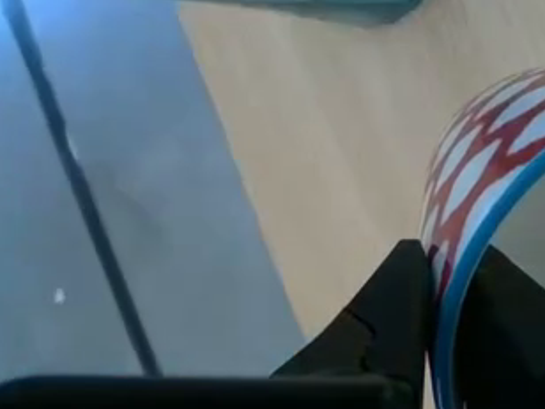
viewer distance to the surface at (46, 197) (centimetres):
196
further back: the surface at (43, 199) or the surface at (218, 362):
surface at (43, 199)
camera-nearest of the surface at (345, 199) and the surface at (43, 121):
surface at (345, 199)
straight-line distance the surface at (218, 362) to the surface at (80, 38) (centimetres):
103
